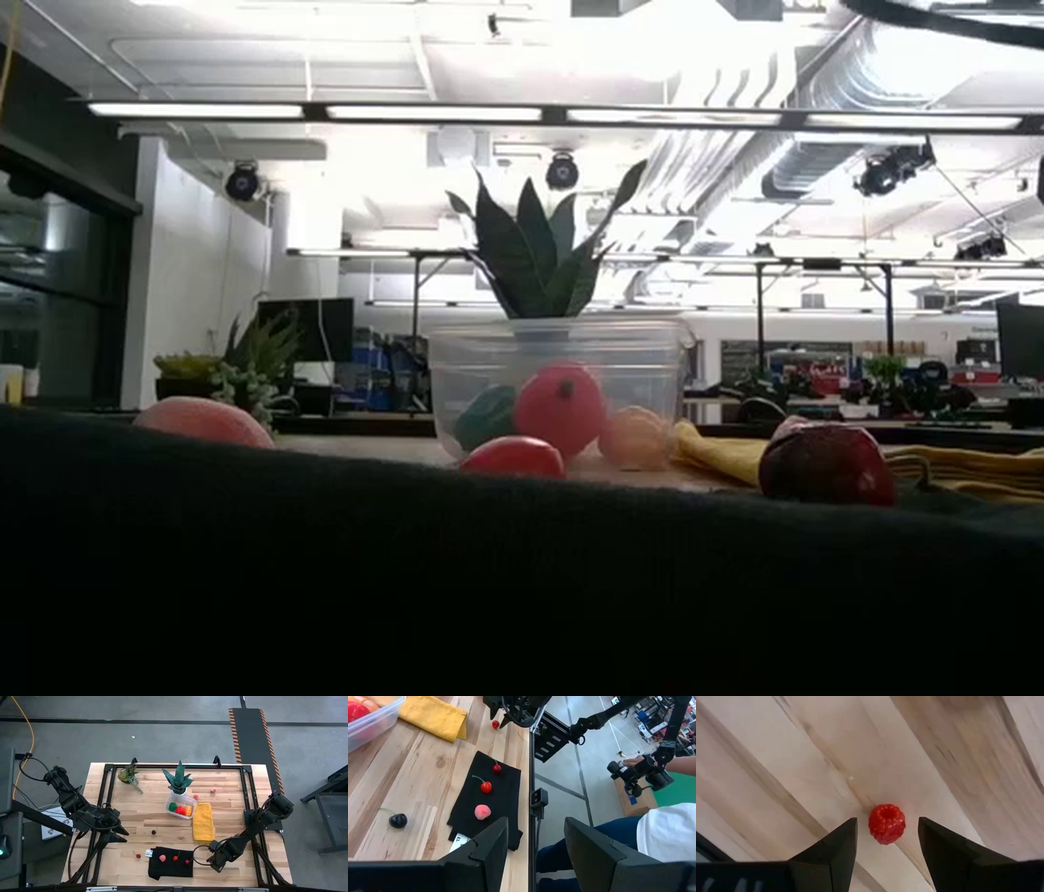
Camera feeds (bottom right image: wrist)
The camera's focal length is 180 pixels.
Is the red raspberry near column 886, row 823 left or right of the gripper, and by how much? Left by 0.1 inches
